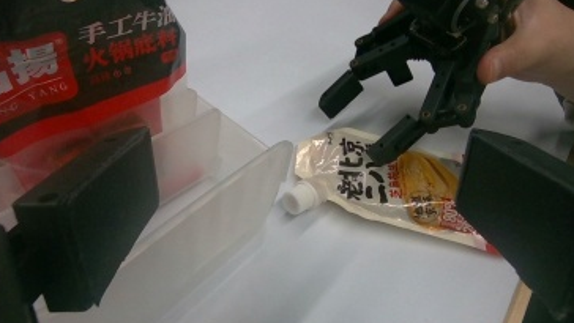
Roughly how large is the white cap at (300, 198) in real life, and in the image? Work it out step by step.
True size ≈ 2.3 cm
Edges: (287, 210), (314, 188)
Size in pixels = √((314 - 287)² + (210 - 188)²) = 35 px
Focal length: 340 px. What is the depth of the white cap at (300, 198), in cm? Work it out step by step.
Distance from the camera = focal length · true size / size in pixels = 340 · 2.3 / 35 = 22.3 cm
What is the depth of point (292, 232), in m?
0.227
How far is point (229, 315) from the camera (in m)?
0.184
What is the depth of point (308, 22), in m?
0.455
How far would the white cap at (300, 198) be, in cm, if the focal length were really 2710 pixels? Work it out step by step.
Distance from the camera = focal length · true size / size in pixels = 2710 · 2.3 / 35 = 178.1 cm
